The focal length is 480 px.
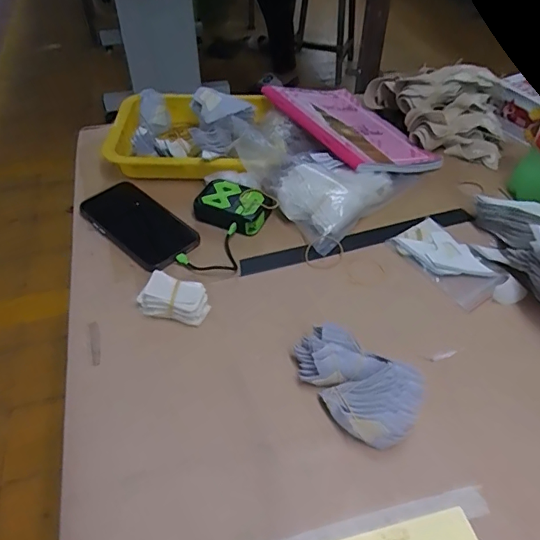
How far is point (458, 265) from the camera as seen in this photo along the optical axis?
56.1 centimetres

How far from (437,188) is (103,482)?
55.7 centimetres

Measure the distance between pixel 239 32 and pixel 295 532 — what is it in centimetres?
248.4

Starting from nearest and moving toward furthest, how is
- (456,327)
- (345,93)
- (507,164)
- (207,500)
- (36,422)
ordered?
1. (207,500)
2. (456,327)
3. (507,164)
4. (345,93)
5. (36,422)

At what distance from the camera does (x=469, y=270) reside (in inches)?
21.99

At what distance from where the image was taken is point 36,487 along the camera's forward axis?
105.9 centimetres

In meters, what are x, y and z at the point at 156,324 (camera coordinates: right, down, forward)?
(-0.123, 0.059, 0.520)

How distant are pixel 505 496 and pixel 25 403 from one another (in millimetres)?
1158

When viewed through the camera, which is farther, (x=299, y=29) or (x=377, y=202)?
(x=299, y=29)

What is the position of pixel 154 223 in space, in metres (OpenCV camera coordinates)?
(-0.165, -0.066, 0.688)

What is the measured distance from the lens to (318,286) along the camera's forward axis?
21.89 inches

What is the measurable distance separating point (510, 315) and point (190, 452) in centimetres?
36.2

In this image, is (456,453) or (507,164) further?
(507,164)

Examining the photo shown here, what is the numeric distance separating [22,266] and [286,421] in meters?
1.346

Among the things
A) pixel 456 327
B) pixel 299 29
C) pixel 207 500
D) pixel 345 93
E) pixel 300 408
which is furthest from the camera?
pixel 299 29

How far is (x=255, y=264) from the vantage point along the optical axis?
22.76 inches

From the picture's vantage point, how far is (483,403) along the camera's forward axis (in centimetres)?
45.6

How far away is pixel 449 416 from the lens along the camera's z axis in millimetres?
446

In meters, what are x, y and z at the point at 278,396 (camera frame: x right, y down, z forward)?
(0.008, 0.121, 0.460)

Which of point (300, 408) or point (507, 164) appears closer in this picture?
point (300, 408)

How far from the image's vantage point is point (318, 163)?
623 millimetres

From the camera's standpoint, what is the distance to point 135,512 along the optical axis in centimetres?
39.5

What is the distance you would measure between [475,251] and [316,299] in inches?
8.14
